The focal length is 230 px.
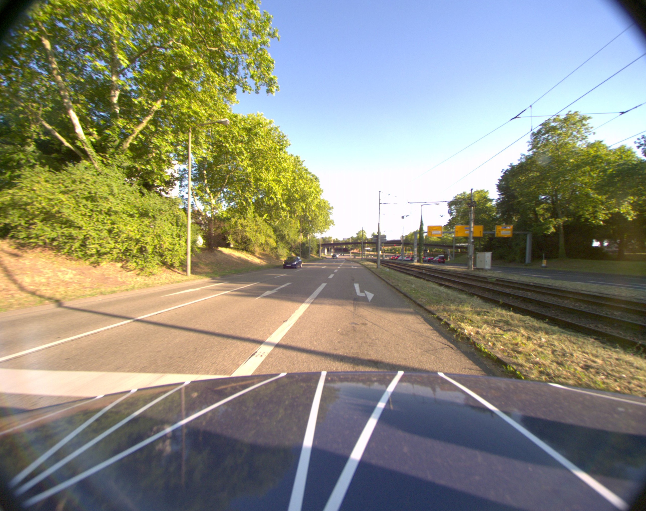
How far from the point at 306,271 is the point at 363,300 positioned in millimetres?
14656

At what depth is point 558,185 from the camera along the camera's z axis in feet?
114

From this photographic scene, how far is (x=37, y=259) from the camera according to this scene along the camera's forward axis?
1062 centimetres

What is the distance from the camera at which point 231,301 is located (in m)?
8.51

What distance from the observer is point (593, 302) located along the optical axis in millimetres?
8856

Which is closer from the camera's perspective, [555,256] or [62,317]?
[62,317]

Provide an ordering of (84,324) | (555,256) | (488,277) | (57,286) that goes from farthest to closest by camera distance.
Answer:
(555,256)
(488,277)
(57,286)
(84,324)

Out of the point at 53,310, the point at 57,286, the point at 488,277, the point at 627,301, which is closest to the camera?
the point at 53,310

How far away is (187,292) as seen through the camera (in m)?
10.6

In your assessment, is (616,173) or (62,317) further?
(616,173)

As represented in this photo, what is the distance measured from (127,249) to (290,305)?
10572mm

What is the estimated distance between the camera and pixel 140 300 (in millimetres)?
8840

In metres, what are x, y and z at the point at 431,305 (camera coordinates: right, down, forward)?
(3.31, 1.45, 7.00)

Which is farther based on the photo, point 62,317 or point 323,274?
point 323,274

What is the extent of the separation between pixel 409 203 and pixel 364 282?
12.8 metres

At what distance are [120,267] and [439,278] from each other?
67.1 feet

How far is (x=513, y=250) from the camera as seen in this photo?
4551cm

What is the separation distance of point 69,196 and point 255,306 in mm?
10728

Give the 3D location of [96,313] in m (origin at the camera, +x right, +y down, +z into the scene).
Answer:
(-6.88, 1.65, 6.84)

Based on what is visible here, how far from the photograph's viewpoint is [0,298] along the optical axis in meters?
7.41

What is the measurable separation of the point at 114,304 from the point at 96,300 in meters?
0.85

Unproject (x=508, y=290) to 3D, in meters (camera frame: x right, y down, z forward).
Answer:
(9.47, 1.66, 11.68)

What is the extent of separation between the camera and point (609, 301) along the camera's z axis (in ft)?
28.4
